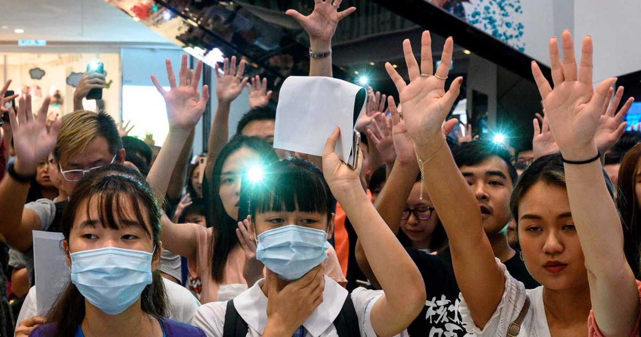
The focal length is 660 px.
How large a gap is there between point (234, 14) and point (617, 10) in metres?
2.43

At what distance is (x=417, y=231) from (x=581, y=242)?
128 centimetres

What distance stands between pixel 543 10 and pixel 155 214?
321 centimetres

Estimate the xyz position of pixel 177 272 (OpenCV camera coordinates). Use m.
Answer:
(-0.62, 0.45, 2.89)

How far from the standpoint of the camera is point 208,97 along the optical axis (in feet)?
8.27

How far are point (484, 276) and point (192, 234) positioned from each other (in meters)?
1.15

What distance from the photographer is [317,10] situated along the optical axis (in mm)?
2525

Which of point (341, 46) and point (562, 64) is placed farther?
point (341, 46)

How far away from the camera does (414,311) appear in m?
1.60

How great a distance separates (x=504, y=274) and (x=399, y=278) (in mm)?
325

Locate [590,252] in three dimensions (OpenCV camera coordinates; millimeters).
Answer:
(584, 182, 1435)

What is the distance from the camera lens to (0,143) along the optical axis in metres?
2.84

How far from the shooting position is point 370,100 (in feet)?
11.8

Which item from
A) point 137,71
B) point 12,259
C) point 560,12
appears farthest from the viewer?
point 137,71

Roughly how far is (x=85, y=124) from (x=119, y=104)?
6.61 metres

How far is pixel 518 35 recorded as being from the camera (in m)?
4.22

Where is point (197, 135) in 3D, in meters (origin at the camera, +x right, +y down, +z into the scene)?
(-1.59, -0.42, 8.56)

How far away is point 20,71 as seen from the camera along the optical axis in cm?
904

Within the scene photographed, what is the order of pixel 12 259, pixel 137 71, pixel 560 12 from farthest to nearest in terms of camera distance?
pixel 137 71 → pixel 560 12 → pixel 12 259

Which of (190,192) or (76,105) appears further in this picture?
(190,192)

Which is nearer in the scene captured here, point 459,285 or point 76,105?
point 459,285

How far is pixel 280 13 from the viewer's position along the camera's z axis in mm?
4621

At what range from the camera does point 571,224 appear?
1654mm
